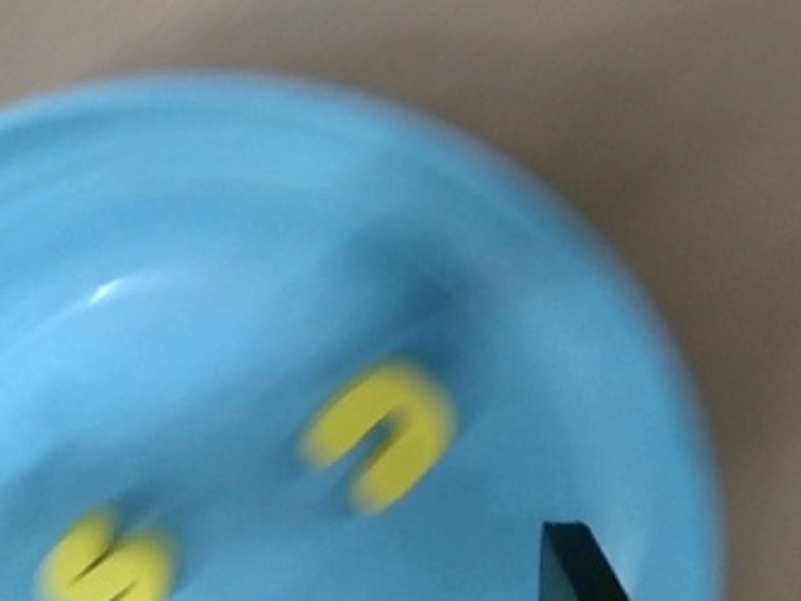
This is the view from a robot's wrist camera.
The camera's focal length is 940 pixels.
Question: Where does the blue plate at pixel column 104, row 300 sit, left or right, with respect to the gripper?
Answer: Left, as far as I can tell.

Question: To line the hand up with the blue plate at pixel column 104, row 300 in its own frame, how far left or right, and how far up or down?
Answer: Shift 0.034 metres left and 0.038 metres up.

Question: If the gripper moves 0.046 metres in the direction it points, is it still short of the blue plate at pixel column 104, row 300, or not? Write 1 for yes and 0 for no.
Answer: 0

